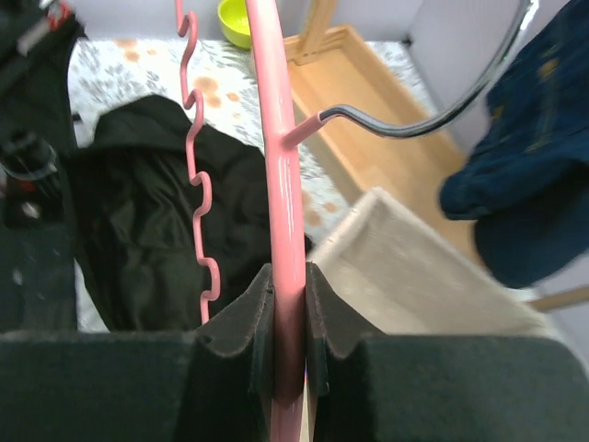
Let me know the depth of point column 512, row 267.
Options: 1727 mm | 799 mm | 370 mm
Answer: 370 mm
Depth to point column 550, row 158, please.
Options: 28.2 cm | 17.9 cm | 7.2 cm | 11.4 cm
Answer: 28.2 cm
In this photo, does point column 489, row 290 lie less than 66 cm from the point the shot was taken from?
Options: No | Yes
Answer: Yes
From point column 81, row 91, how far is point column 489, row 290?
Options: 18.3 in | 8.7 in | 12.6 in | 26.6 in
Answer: 26.6 in
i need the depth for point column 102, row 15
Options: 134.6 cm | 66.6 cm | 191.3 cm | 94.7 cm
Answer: 66.6 cm
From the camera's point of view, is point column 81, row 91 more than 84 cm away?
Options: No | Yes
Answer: No
